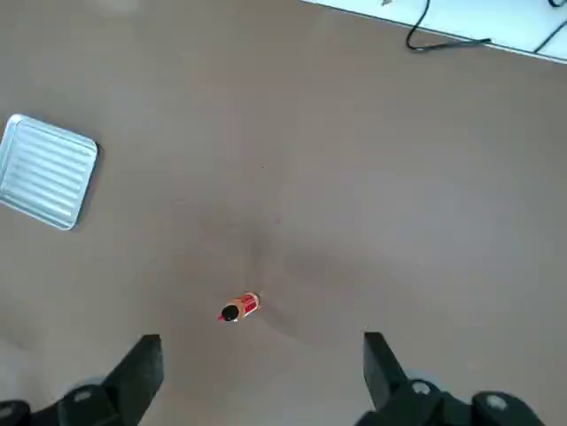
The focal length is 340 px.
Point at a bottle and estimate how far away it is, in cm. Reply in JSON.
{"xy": [243, 305], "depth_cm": 54.3}
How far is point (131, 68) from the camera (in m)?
0.704
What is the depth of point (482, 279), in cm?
52.4
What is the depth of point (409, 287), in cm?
55.0
